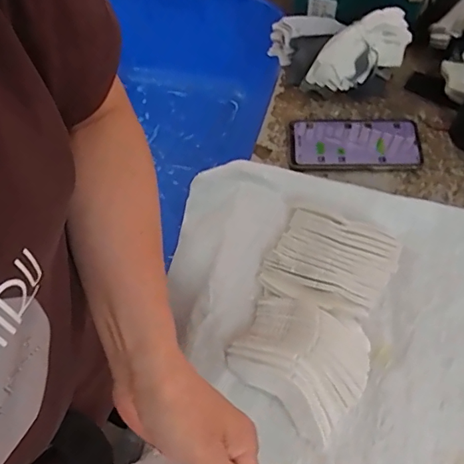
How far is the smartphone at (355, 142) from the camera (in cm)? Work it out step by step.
Edge pixels: (289, 145), (420, 144)
Physical size across the line of sight ≈ 16.5 cm
Size in the image = √((420 - 289)² + (145 - 144)²) = 131 px
Focal length ≈ 470 px
Distance from the camera = focal length · physical size / size in the image = 470 · 16.5 / 131 = 59.2 cm
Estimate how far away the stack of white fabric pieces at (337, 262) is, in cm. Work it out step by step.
Edge pixels: (273, 247), (389, 279)
Physical size across the line of sight ≈ 12.7 cm
Size in the image = √((389 - 273)² + (279 - 247)²) = 120 px
Distance from the camera = focal length · physical size / size in the image = 470 · 12.7 / 120 = 49.7 cm
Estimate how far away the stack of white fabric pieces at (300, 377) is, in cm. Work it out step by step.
Edge pixels: (247, 328), (357, 401)
Physical size across the line of sight ≈ 12.9 cm
Size in the image = √((357 - 247)² + (401 - 328)²) = 132 px
Distance from the camera = focal length · physical size / size in the image = 470 · 12.9 / 132 = 45.9 cm
